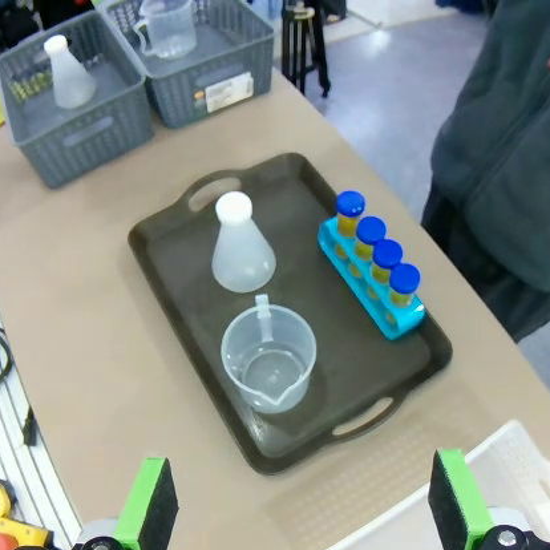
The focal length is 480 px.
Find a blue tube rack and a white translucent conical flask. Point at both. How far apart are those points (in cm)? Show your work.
Blue tube rack: at (393, 319), depth ≈ 59.0 cm
White translucent conical flask: at (243, 258), depth ≈ 57.7 cm
Offset in the image plane ≈ 19.8 cm
Depth offset = 59.0 - 57.7 = 1.3 cm
Distance = √(offset in the image plane² + depth offset²) = √(19.8² + 1.3²) = 19.8 cm
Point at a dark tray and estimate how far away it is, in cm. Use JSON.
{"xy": [364, 372], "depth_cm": 59.2}
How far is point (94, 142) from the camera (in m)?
0.669
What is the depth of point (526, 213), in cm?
58.2
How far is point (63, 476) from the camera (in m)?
0.542
